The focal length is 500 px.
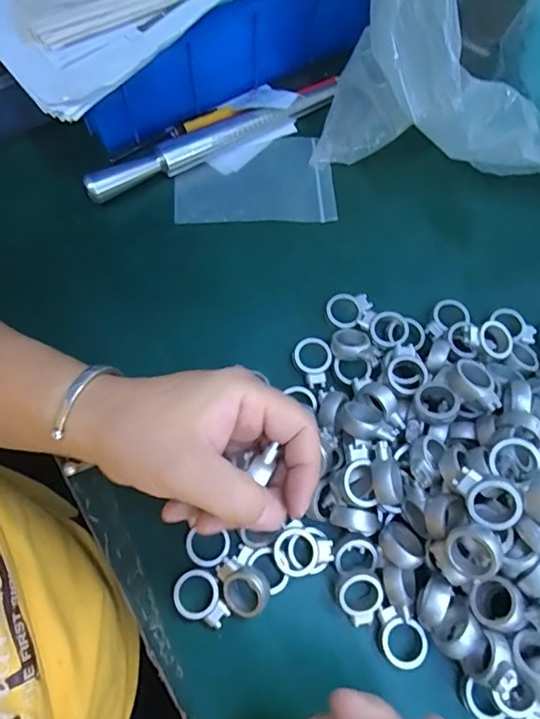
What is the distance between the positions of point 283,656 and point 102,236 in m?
0.32

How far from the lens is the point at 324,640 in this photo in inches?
11.66

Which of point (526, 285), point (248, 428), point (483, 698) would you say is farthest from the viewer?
point (526, 285)

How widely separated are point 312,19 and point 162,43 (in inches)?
5.62

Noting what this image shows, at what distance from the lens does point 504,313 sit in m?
0.36

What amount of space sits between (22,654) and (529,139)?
0.40m

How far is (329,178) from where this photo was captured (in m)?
0.40

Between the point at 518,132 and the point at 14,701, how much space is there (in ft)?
1.31

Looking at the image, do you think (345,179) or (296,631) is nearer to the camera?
(296,631)

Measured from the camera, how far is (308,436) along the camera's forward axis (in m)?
0.23

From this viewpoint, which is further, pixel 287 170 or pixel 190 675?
pixel 287 170

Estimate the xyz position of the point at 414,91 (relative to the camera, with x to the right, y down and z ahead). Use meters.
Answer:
(0.085, -0.158, 0.295)

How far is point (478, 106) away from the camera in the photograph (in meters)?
0.29

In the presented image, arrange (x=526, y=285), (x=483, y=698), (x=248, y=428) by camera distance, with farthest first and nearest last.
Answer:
1. (x=526, y=285)
2. (x=483, y=698)
3. (x=248, y=428)

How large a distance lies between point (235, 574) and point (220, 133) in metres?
0.32

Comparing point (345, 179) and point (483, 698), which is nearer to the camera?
point (483, 698)

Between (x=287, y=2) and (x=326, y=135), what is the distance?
9.4cm

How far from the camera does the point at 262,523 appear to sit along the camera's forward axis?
217 millimetres

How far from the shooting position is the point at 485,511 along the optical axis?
270 mm

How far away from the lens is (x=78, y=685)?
25.8cm

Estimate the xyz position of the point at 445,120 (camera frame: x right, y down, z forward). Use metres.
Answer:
(0.100, -0.137, 0.288)

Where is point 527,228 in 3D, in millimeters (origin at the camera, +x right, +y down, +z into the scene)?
(197, -100, 386)

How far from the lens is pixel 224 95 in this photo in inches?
16.18
